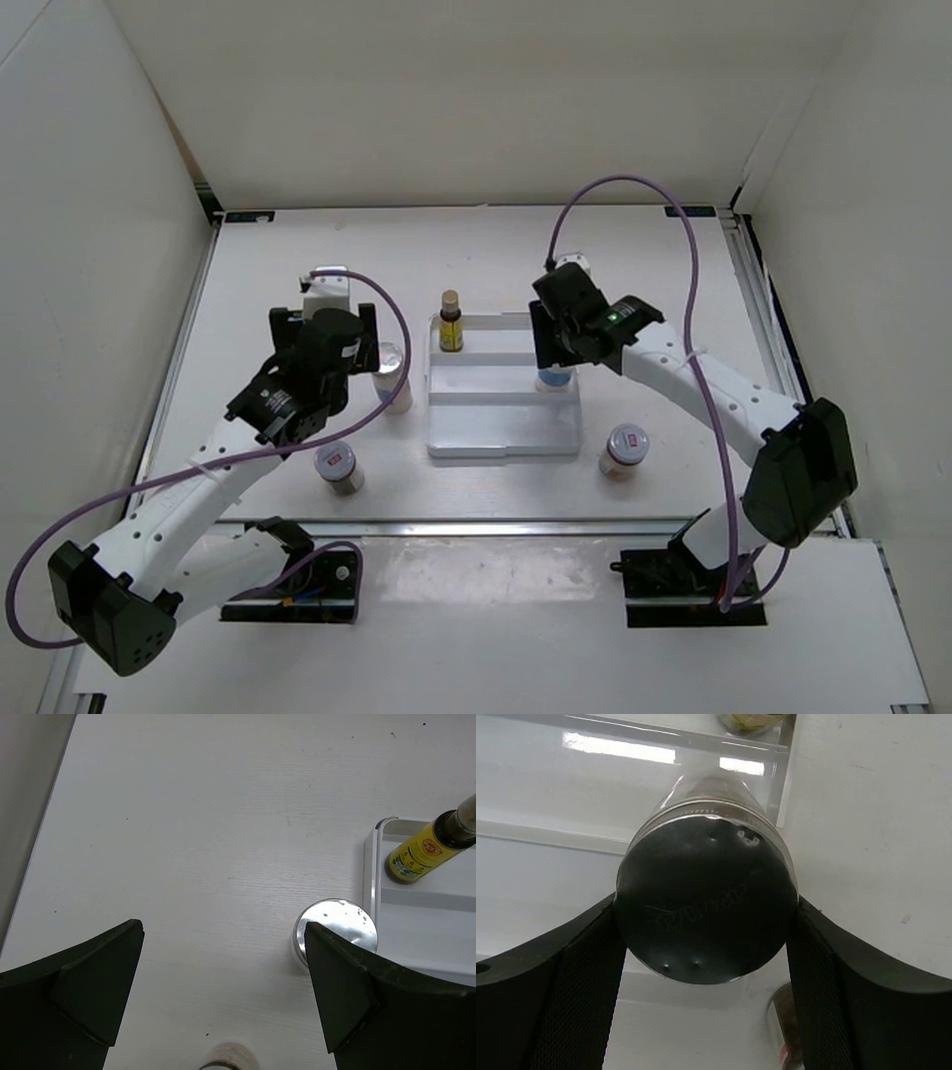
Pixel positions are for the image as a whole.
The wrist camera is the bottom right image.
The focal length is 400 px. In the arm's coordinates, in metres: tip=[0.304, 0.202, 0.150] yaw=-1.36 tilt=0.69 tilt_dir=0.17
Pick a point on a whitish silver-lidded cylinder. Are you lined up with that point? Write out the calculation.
Whitish silver-lidded cylinder: pixel (704, 901)
Going straight down, the gripper lands at: (708, 900)
Gap right in the picture ~ -0.001 m
Gap up in the picture ~ 0.009 m
Picture right, in the arm's axes = (cos(yaw), sin(yaw)) = (cos(-1.36), sin(-1.36)) = (0.209, -0.978)
Picture up, in the arm's axes = (-sin(yaw), cos(yaw)) = (0.978, 0.209)
Move = gap right * picture right + gap up * picture up = -0.001 * (0.209, -0.978) + 0.009 * (0.978, 0.209) = (0.009, 0.003) m
New position = tip + move = (0.304, 0.202) + (0.009, 0.003) = (0.313, 0.205) m
Distance to move = sqrt(0.009**2 + 0.003**2) = 0.009 m
Lined up (within 0.02 m)? 0.009 < 0.02, so yes
